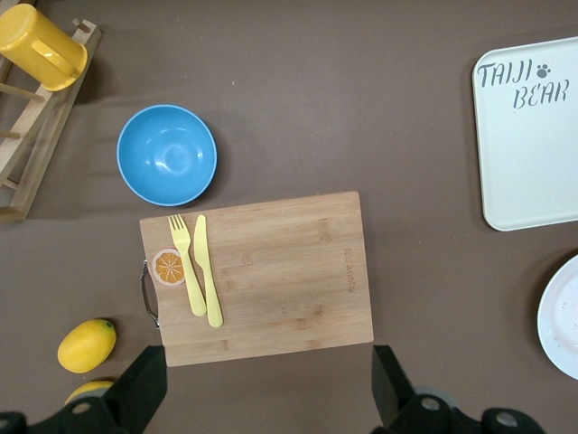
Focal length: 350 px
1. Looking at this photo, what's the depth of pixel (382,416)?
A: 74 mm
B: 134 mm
B
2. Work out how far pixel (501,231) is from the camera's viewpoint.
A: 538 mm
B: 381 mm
A
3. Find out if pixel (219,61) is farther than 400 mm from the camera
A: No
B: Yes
B
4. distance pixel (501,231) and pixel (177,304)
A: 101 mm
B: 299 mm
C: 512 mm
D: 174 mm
C
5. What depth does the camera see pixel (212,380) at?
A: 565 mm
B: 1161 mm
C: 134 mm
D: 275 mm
A
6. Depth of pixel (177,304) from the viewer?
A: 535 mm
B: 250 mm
A
